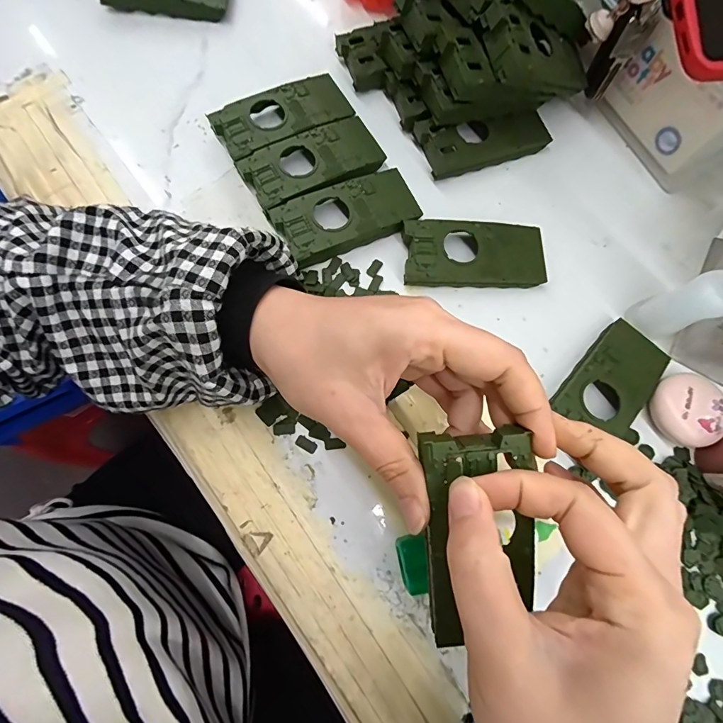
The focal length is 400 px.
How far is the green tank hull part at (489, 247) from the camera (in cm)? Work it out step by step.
Edge pixels: (407, 253), (544, 253)
Physical span ≈ 9.9 cm
Span in the image = 544 - 407 = 137 px
Depth = focal length · physical span / span in the image = 400 · 9.9 / 137 = 28.9 cm
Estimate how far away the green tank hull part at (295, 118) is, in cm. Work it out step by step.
Edge pixels: (219, 138), (340, 90)
Physical span ≈ 10.1 cm
Span in the image = √((340 - 219)² + (138 - 90)²) = 130 px
Depth = focal length · physical span / span in the image = 400 · 10.1 / 130 = 31.1 cm
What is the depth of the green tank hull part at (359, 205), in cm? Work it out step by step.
Edge pixels: (283, 238), (409, 190)
Physical span ≈ 9.9 cm
Span in the image = √((409 - 283)² + (238 - 190)²) = 135 px
Depth = focal length · physical span / span in the image = 400 · 9.9 / 135 = 29.3 cm
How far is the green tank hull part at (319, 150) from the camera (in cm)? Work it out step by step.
Edge pixels: (248, 184), (375, 139)
Physical span ≈ 10.2 cm
Span in the image = √((375 - 248)² + (184 - 139)²) = 135 px
Depth = focal length · physical span / span in the image = 400 · 10.2 / 135 = 30.2 cm
